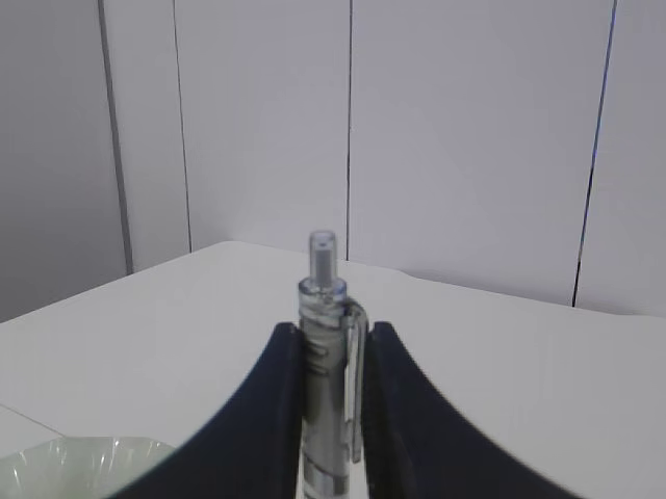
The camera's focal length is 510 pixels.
(1) depth from camera for the pen @ (x=328, y=353)
Solution: Approx. 11.0cm.
(2) distance camera point (x=382, y=234)
Solution: Approx. 96.1cm.
(3) Which one's further back, point (x=394, y=460) or point (x=147, y=244)?
Solution: Point (x=147, y=244).
(4) Of point (x=615, y=402) and point (x=205, y=352), which is a longer way from the camera?
Solution: Point (x=205, y=352).
(5) depth of point (x=97, y=23)
Solution: Approx. 113.1cm.
(6) For this image, determine the depth of point (x=146, y=47).
Solution: Approx. 110.9cm.
(7) Checking: how far is point (x=205, y=352) from point (x=394, y=460)?
Solution: Approx. 62.4cm.
